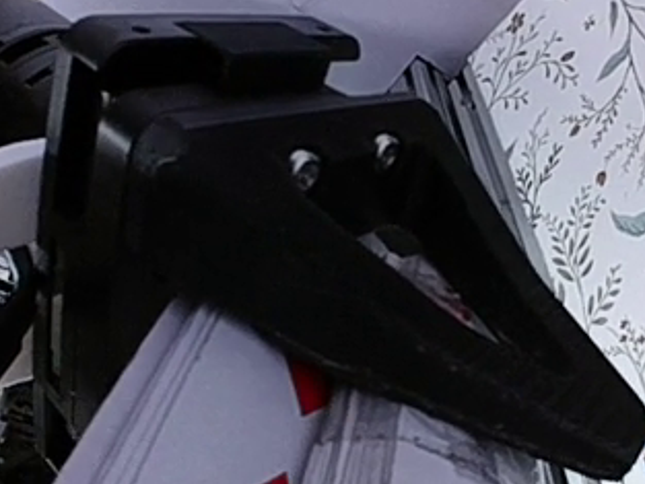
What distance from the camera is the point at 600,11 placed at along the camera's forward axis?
0.394 meters

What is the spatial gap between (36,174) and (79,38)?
0.026 metres

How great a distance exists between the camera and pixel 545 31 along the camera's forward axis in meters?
0.439

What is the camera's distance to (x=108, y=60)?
0.099 m

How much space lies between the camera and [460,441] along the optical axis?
92 mm

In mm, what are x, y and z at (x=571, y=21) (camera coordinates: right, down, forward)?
(157, -143, 416)

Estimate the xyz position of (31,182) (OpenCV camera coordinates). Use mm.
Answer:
(-50, -10, 114)

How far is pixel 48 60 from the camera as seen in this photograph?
0.494 ft

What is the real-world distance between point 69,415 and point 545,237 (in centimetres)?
29.2

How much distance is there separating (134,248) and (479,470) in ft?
0.190

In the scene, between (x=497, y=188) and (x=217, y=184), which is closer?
(x=217, y=184)

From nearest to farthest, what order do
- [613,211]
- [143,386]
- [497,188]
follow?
1. [143,386]
2. [613,211]
3. [497,188]

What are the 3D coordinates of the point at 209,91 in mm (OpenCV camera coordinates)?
(-19, -25, 114)

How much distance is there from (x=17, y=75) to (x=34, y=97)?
12mm

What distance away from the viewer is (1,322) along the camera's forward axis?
0.372 ft

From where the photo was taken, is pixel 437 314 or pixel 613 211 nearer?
pixel 437 314

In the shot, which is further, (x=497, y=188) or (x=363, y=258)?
(x=497, y=188)

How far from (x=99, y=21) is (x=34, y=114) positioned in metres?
0.043

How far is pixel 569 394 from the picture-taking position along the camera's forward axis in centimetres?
9.8

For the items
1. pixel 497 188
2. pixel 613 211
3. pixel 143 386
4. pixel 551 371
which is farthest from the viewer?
pixel 497 188

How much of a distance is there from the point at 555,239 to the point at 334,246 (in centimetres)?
28.3

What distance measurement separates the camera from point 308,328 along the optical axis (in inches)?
3.72

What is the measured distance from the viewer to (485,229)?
0.121 meters
